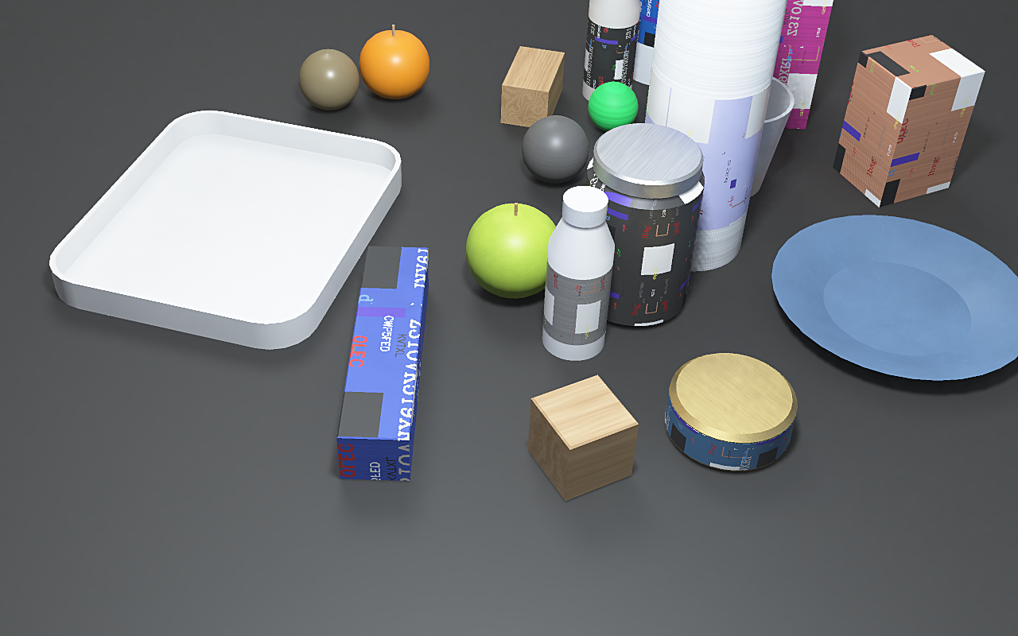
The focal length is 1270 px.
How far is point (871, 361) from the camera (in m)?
0.900
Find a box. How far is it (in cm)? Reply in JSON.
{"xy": [384, 366], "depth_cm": 84.4}
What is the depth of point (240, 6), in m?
1.302
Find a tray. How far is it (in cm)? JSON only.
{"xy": [231, 229], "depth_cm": 101.3}
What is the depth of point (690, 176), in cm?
86.5
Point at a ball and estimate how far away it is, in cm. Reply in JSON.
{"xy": [555, 149], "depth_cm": 104.0}
